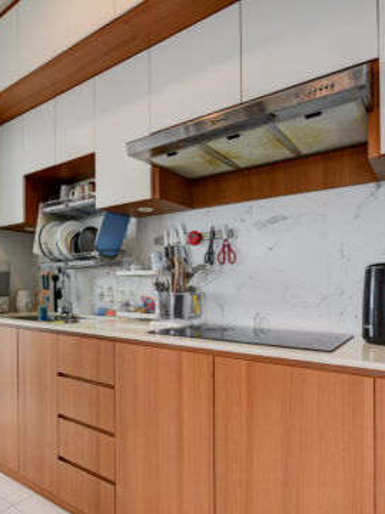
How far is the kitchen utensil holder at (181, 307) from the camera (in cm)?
184.5
